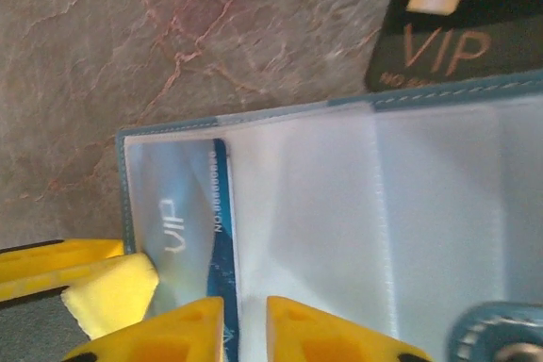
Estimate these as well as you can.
> If you packed items into a bag while scanning the picture left to right, would the black VIP card seen at x=453, y=28 go in after the blue credit card seen at x=222, y=236?
yes
> Which way does the blue credit card seen at x=222, y=236 slide in the picture if it's pulled toward the black VIP card seen at x=453, y=28, left or right?
right
